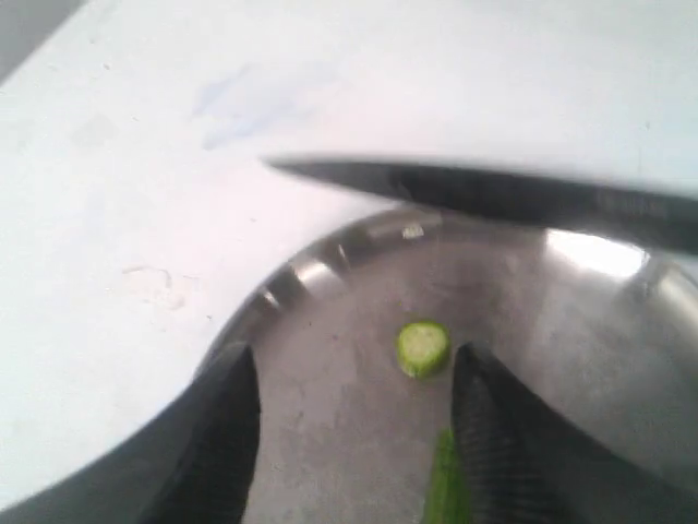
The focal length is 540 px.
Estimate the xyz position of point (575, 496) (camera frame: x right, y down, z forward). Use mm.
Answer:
(27, 30, 64)

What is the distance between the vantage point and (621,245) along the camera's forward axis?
24.3cm

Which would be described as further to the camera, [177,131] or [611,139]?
[177,131]

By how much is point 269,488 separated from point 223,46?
0.966ft

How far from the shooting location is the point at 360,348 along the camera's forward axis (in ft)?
0.85

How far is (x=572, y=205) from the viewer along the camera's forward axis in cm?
26.8

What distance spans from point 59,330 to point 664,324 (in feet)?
0.99

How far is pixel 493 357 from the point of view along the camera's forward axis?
4.15 inches

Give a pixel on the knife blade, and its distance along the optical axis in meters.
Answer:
(491, 193), 0.282 meters

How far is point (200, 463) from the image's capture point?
0.08 meters

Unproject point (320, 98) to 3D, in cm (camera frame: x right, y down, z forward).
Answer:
(-1.7, -8.8, 34.2)

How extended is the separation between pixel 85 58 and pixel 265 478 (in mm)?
345

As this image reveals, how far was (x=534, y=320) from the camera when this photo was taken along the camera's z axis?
0.810ft

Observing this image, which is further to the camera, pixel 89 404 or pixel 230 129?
pixel 230 129

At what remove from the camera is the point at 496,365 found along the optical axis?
103 mm

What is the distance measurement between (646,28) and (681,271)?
0.16 meters

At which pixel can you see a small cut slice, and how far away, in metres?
[420,347], 0.243 metres

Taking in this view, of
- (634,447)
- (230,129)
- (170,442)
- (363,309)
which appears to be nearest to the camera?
(170,442)

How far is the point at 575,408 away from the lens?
227 mm
